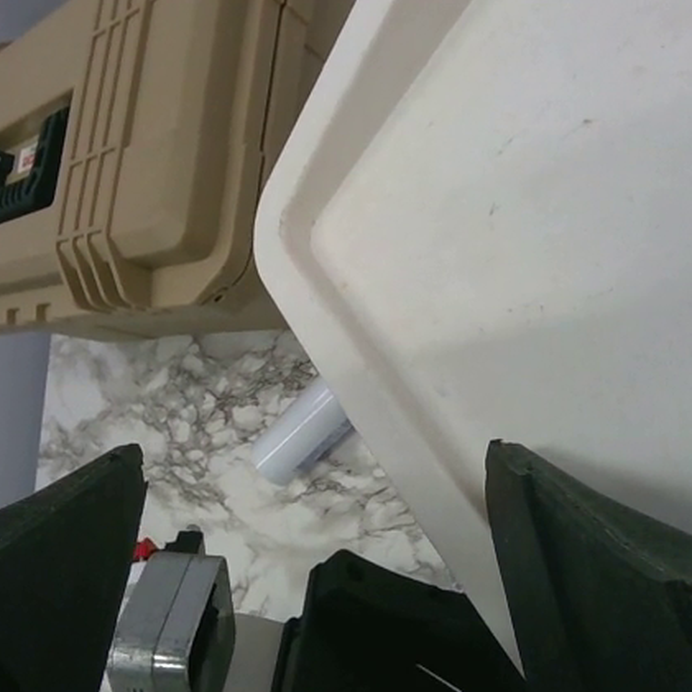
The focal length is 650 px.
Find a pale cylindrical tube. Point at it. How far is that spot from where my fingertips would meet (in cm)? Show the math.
Where the fingertips would meet: pixel (316, 460), depth: about 14.9 cm
Pale cylindrical tube: pixel (313, 424), depth: about 46.8 cm
Ahead = object depth - fingertip depth = 46.8 - 14.9 = 31.9 cm
Right of the fingertips: about -1.5 cm
Down from the fingertips: about 1.6 cm
Total distance = sqrt(ahead^2 + right^2 + down^2) = sqrt(31.9^2 + (-1.5)^2 + 1.6^2) = 32.0 cm
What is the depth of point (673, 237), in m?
0.14
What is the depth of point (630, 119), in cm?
14.4
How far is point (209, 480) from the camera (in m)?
0.59
